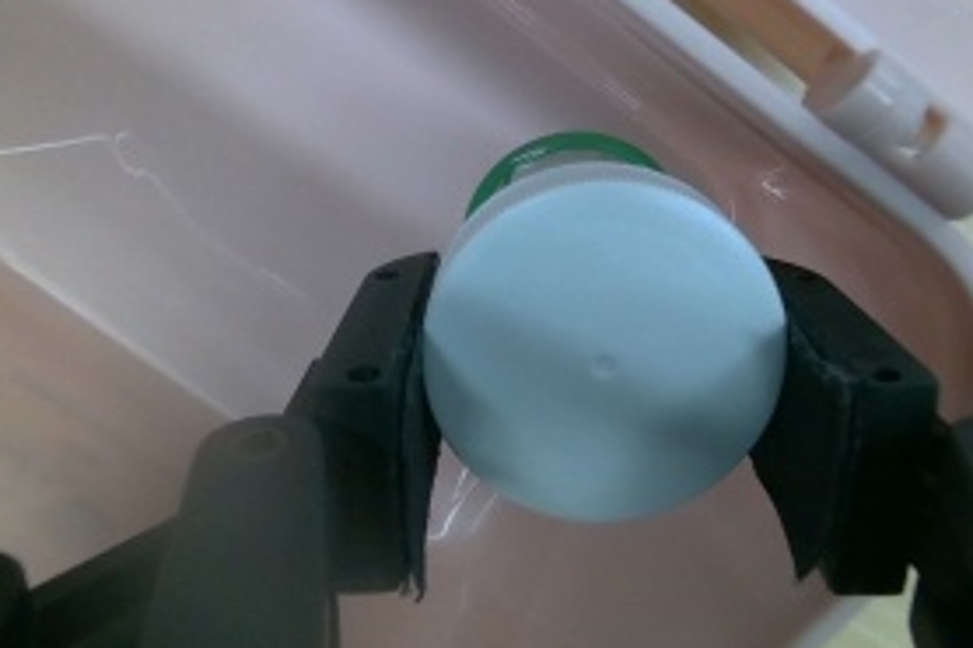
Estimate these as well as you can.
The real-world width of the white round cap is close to 1.6 in.
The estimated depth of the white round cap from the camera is 3.3 in.
